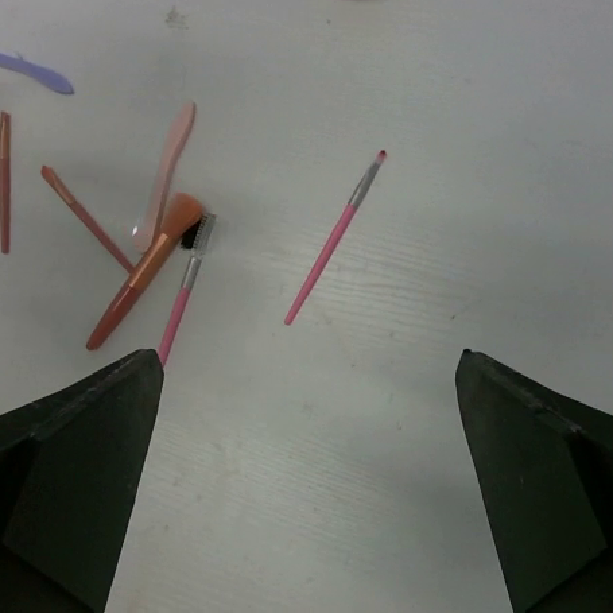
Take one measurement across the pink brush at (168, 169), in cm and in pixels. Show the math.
Physical size ≈ 10.3 cm
Endpoints: (140, 249), (192, 102)
Size in the image = sqrt((192 - 140)^2 + (249 - 102)^2) = 156 px
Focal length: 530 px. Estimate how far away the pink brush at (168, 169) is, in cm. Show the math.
Depth = focal length * physical size / size in the image = 530 * 10.3 / 156 = 35.0 cm
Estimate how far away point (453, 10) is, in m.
0.321
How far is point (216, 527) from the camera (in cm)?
31.0
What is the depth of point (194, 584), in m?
0.308
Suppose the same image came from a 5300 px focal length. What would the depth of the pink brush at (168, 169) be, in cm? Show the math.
Depth = focal length * physical size / size in the image = 5300 * 10.3 / 156 = 349.9 cm
